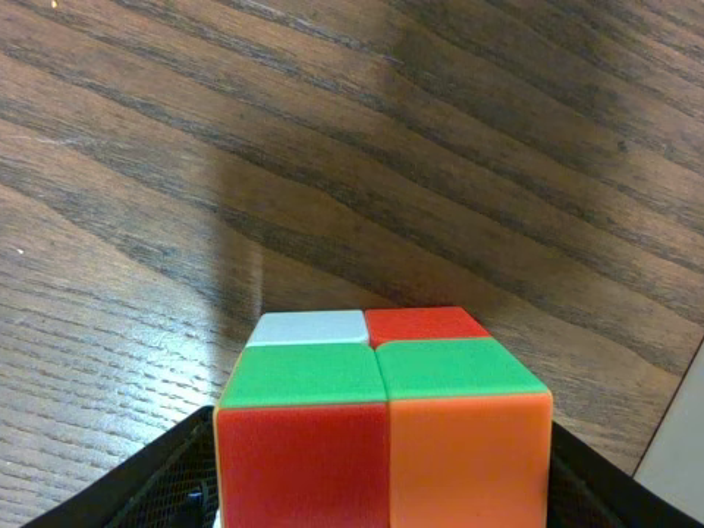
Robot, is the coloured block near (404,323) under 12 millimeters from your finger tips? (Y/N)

N.

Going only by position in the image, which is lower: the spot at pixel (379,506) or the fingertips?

The spot at pixel (379,506).

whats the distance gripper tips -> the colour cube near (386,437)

Roughly 2.5 centimeters.

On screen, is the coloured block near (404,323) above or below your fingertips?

Above.

